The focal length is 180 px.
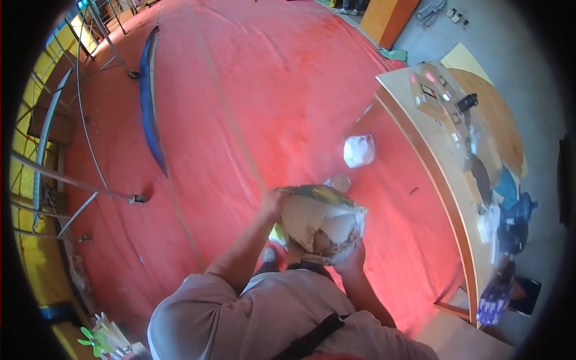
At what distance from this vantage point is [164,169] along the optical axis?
134.9 cm

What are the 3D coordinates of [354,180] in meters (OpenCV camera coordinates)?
(0.515, -0.012, 1.456)

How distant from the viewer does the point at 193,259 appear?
3.911 ft

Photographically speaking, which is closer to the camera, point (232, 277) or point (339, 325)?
point (339, 325)

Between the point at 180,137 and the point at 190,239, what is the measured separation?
92.6cm

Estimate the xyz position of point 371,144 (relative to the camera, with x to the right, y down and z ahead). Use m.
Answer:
(0.683, -0.321, 1.454)

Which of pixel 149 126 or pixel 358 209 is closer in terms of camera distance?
pixel 358 209

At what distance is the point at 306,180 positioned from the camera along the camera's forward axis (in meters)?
1.459

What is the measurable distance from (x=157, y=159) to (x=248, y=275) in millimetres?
1520

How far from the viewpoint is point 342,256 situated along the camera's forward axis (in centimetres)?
50.2

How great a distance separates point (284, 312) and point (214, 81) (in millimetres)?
2030

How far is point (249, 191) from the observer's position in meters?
1.370

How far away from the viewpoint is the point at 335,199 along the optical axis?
54.9 cm

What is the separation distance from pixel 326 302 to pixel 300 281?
3.39 inches

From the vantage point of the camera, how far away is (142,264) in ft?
3.761

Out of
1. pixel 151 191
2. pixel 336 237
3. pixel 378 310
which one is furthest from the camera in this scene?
pixel 151 191

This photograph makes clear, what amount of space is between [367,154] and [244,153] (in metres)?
1.017

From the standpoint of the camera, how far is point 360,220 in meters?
0.564

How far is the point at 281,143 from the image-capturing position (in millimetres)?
1480

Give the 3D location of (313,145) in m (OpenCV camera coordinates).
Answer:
(0.180, -0.296, 1.491)

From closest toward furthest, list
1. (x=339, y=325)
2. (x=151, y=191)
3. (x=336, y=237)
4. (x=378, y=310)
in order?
(x=339, y=325), (x=378, y=310), (x=336, y=237), (x=151, y=191)

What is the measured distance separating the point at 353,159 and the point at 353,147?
4.12 inches
